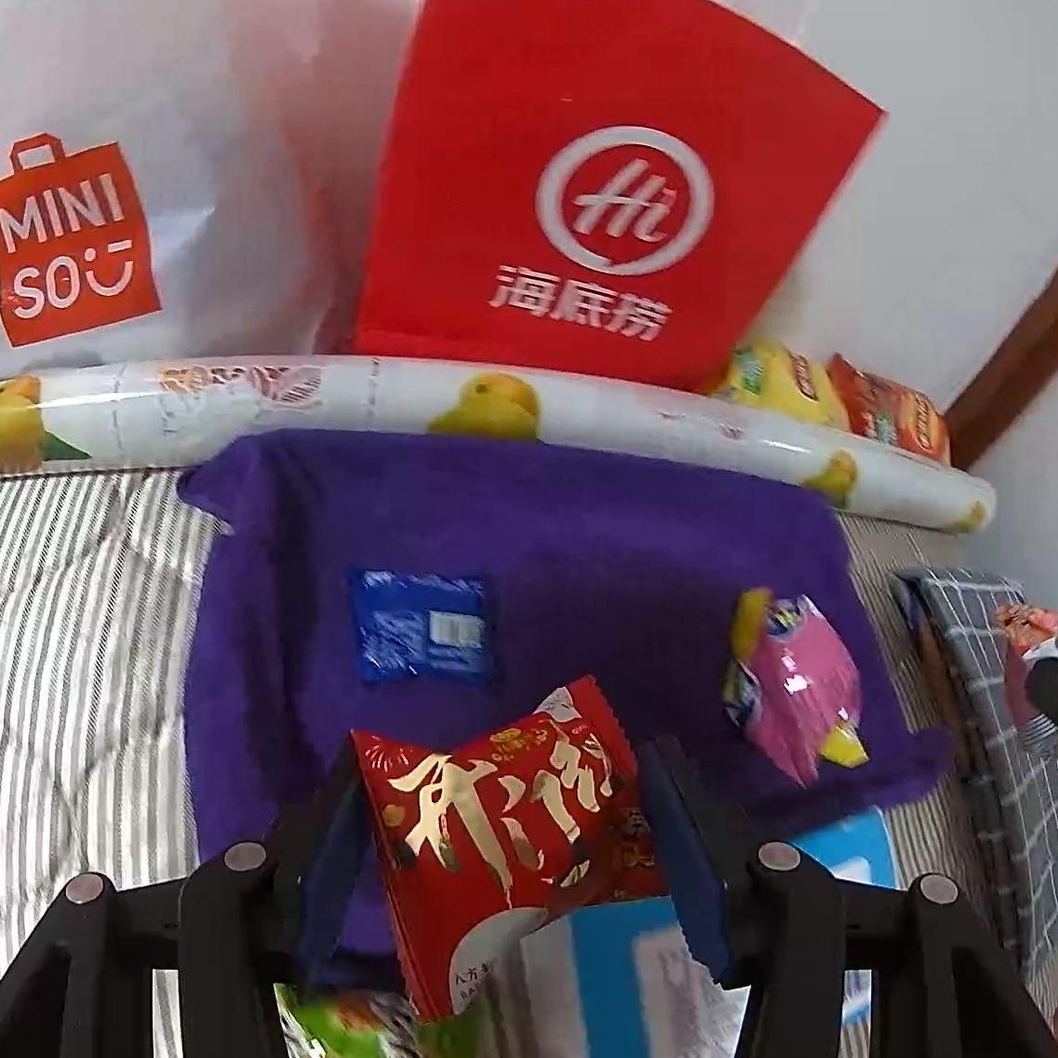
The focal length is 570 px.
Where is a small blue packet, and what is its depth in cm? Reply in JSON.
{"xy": [422, 637], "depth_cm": 22.6}
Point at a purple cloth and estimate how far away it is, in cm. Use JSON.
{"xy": [566, 549], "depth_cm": 29.1}
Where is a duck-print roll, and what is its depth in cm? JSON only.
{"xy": [426, 409], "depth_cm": 25.1}
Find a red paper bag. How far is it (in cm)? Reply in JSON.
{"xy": [604, 187], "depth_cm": 20.9}
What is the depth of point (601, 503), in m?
0.301
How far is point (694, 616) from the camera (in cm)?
29.5
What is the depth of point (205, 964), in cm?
5.2
